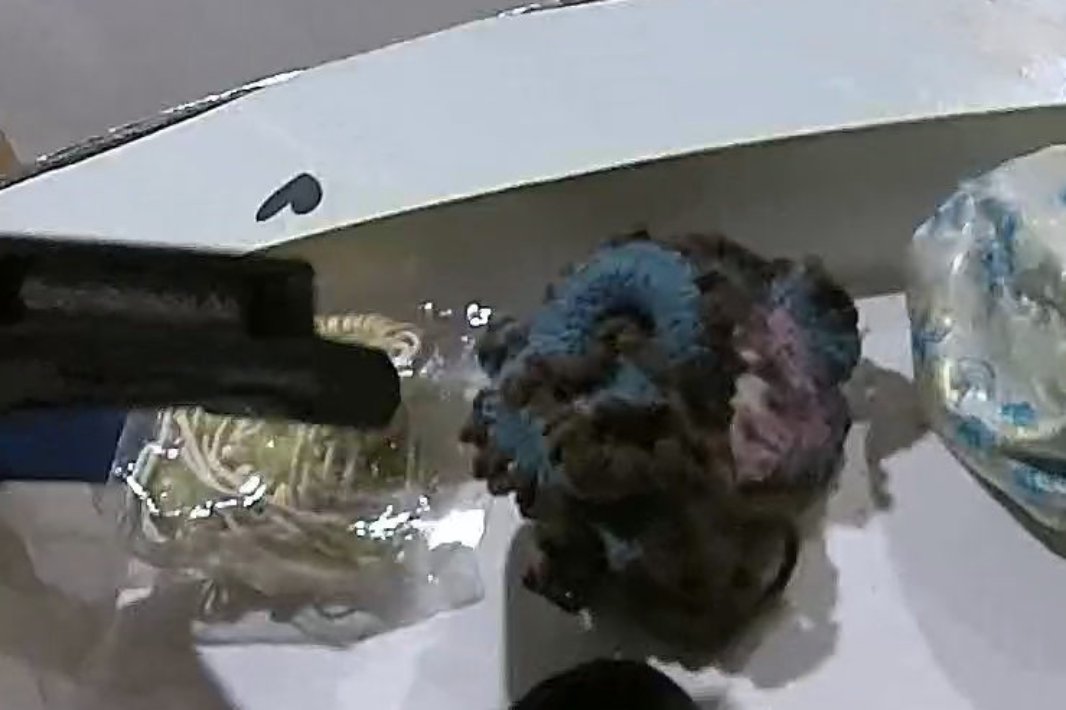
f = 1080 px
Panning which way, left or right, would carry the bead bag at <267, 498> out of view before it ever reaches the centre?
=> Right.
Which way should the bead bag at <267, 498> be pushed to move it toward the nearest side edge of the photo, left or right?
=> Left.
